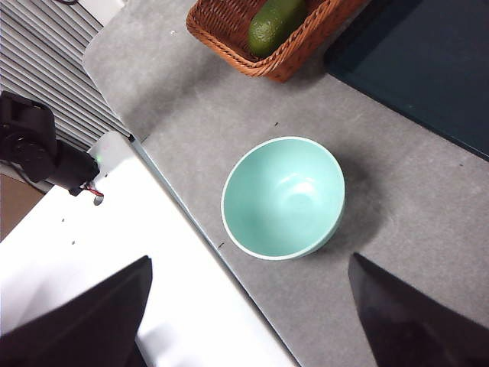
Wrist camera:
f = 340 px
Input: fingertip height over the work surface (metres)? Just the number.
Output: 0.216
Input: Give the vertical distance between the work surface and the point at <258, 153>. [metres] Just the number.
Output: 0.048
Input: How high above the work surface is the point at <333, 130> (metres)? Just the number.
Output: 0.000
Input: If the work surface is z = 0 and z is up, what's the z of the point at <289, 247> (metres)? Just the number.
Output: 0.018
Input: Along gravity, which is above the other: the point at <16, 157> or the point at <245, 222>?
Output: point at <16, 157>
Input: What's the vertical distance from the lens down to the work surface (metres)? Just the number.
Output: 0.329
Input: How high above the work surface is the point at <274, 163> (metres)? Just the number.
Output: 0.029
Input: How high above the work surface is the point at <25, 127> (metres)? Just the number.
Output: 0.136
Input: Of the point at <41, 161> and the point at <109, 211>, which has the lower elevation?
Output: point at <109, 211>
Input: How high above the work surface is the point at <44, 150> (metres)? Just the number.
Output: 0.102
